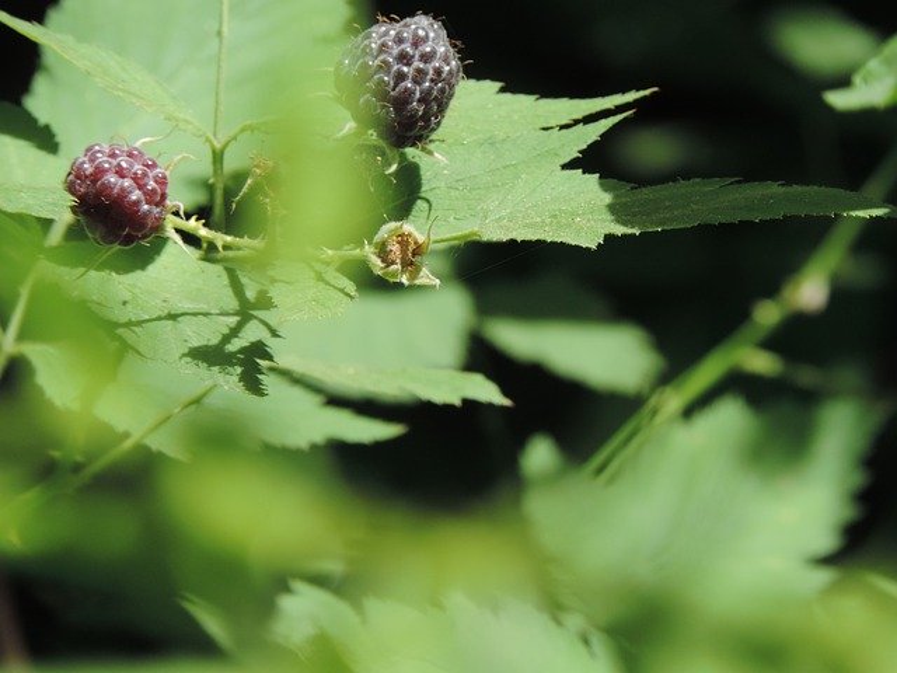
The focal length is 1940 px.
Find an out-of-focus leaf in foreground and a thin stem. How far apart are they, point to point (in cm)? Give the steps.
Out-of-focus leaf in foreground: pixel (202, 417), depth ≈ 23.2 cm
Thin stem: pixel (132, 442), depth ≈ 22.1 cm
Offset across the image ≈ 0.7 cm
Depth offset = 23.2 − 22.1 = 1.1 cm
Total distance = √(offset across the image² + depth offset²) = √(0.7² + 1.1²) = 1.3 cm
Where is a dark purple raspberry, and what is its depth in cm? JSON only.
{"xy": [400, 79], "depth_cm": 20.0}
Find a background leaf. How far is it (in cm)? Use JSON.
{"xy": [575, 198], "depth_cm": 20.1}
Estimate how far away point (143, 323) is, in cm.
19.2
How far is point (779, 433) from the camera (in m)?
0.313
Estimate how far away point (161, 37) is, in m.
0.252
